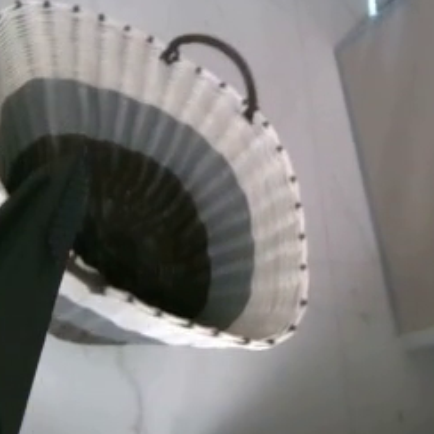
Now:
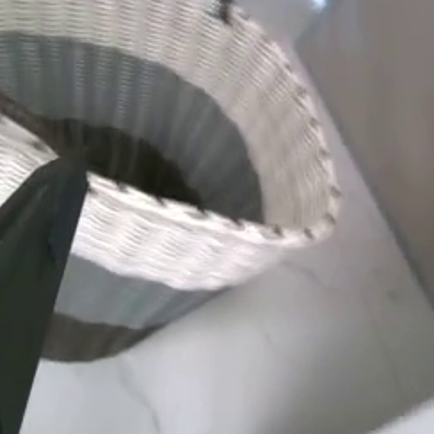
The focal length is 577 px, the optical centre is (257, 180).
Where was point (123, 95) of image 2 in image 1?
[157, 137]
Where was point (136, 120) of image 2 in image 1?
[165, 155]
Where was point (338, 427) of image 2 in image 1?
[287, 426]
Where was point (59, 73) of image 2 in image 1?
[104, 111]
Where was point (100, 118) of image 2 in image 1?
[135, 145]
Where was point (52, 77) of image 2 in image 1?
[97, 114]
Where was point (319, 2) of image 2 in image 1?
[371, 2]
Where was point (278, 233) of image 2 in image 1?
[246, 341]
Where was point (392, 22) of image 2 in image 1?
[428, 62]
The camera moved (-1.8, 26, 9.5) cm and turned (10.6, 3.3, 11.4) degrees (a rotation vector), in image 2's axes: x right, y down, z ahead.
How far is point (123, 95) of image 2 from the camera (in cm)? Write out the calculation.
Match in image 1: (157, 137)
Lens distortion: small
Without the rotation = (157, 137) rotated by (-10.6, -3.3, -11.4) degrees = (126, 268)
Shift in y = 268 − 95 = 173 px
Pixels from centre = 268 − 180 = 88 px
Depth = (focal length × move down − pixels from centre × move ahead) ÷ shift = (577 × 26 − 88 × 9.5) ÷ 173 = (15002 − 836) ÷ 173 = 14166 ÷ 173 = 81.9 cm
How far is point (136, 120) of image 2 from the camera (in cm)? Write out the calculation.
Match in image 1: (165, 155)
Lens distortion: small
Without the rotation = (165, 155) rotated by (-10.6, -3.3, -11.4) degrees = (137, 285)
Shift in y = 285 − 120 = 165 px
Pixels from centre = 285 − 180 = 105 px
Depth = (focal length × move down − pixels from centre × move ahead) ÷ shift = (577 × 26 − 105 × 9.5) ÷ 165 = (15002 − 997.5) ÷ 165 = 14004.5 ÷ 165 = 84.9 cm
